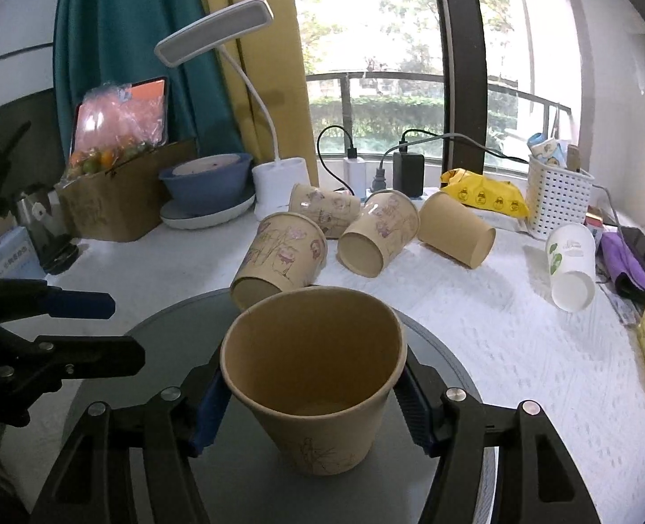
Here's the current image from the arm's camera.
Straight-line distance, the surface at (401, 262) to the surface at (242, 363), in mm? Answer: approx 233 millimeters
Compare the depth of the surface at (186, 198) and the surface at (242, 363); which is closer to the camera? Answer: Going with the surface at (242, 363).
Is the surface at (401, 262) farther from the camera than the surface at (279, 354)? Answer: Yes.
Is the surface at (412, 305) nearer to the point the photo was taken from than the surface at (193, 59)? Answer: Yes.
